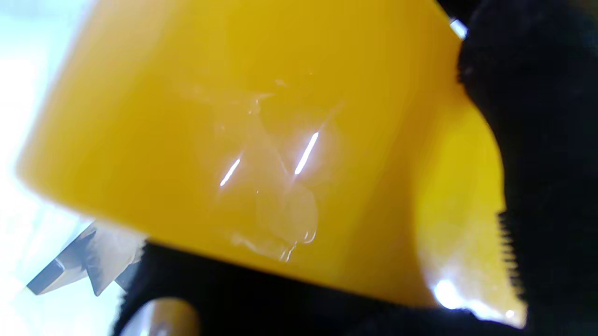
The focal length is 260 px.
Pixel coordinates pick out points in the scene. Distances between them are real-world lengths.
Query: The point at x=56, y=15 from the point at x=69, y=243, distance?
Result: Measured in 3D, the distance from the point at x=56, y=15 to the point at x=69, y=243 is 0.583 m.
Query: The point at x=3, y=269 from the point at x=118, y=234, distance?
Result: Measured in 3D, the distance from the point at x=3, y=269 to the point at x=118, y=234 is 0.180 m.
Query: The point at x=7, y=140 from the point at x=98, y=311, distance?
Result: Measured in 3D, the distance from the point at x=7, y=140 to the point at x=98, y=311 is 0.540 m.
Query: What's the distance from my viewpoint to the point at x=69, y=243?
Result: The point at x=69, y=243 has a depth from the camera of 0.541 m.
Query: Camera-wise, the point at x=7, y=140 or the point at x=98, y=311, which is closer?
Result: Between the point at x=7, y=140 and the point at x=98, y=311, the lens is nearest to the point at x=7, y=140.
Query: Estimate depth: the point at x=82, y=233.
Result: The point at x=82, y=233 has a depth from the camera of 0.542 m.
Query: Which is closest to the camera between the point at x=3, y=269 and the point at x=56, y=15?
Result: Comparing how far the point at x=3, y=269 and the point at x=56, y=15 are from the camera, the nearer is the point at x=56, y=15.
